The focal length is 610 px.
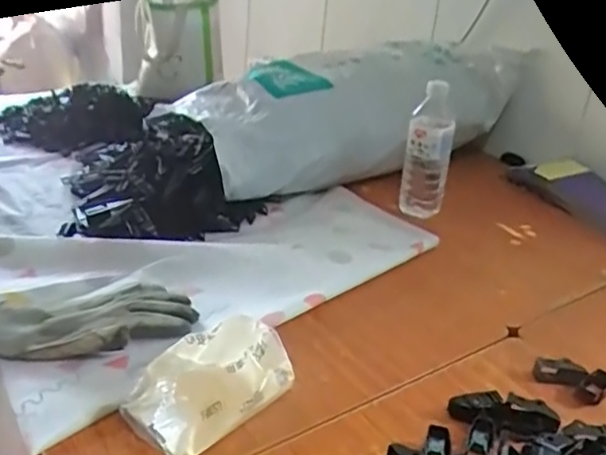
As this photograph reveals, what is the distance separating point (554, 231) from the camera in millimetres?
953

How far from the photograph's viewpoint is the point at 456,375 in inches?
24.67

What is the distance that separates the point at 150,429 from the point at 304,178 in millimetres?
542

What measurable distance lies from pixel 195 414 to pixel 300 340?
15.4cm

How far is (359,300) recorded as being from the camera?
2.448 ft

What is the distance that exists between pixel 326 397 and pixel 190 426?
132mm

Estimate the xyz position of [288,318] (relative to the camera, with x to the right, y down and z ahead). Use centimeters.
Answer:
(-1.7, 10.4, 70.2)

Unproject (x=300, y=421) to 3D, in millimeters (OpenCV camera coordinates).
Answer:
(-3, 178, 563)

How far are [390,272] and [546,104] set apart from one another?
1.830 feet

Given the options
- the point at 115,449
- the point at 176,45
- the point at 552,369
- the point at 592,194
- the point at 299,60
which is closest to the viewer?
the point at 115,449

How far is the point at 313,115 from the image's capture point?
1.012m

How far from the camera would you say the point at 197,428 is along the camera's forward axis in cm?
53.8

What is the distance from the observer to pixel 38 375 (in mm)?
592

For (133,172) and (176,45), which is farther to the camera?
(176,45)

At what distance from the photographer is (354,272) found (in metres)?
0.788

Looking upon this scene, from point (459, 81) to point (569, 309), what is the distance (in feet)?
1.753

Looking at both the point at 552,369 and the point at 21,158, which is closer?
the point at 552,369

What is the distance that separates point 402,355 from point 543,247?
356mm

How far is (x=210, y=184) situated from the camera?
2.972 ft

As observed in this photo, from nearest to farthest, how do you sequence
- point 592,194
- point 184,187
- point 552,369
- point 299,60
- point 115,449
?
point 115,449, point 552,369, point 184,187, point 592,194, point 299,60

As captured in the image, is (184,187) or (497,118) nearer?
(184,187)

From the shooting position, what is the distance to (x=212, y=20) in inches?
50.92

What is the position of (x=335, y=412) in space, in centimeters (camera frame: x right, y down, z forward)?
(3.0, 17.4, 57.6)
